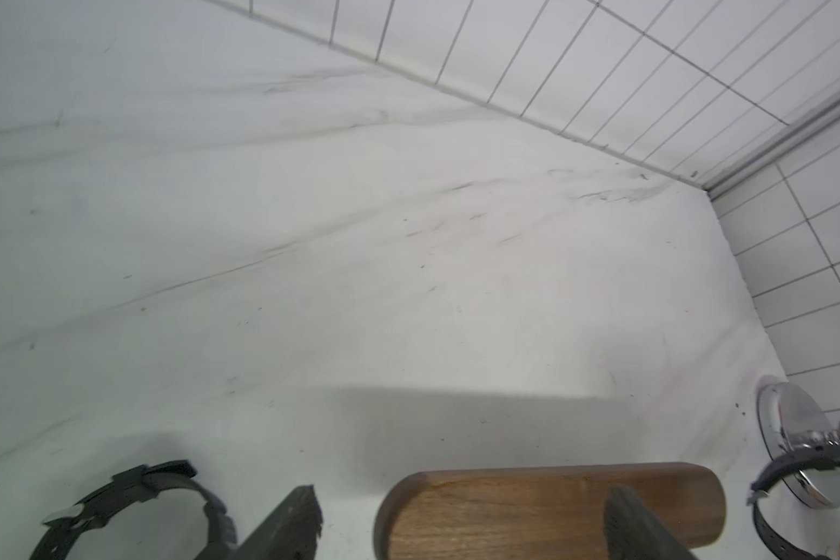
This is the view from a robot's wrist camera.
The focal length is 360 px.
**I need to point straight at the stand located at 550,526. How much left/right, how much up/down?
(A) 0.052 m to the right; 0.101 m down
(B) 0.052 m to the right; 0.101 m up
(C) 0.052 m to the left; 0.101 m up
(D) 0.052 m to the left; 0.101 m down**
(A)

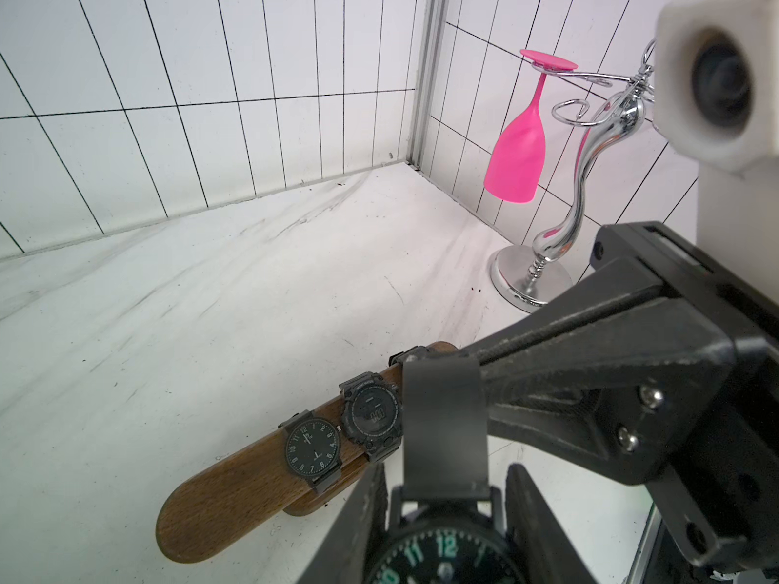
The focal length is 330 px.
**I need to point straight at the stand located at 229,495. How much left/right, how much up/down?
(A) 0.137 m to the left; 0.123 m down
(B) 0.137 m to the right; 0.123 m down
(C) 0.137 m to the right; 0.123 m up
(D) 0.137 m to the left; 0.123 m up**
(A)

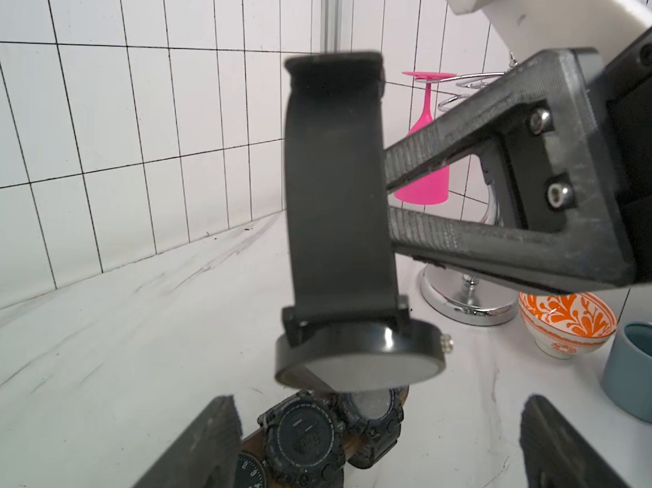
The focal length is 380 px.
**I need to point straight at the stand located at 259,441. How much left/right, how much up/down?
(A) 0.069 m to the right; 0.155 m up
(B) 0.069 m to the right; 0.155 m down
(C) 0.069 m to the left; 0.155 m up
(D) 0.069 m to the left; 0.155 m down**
(D)

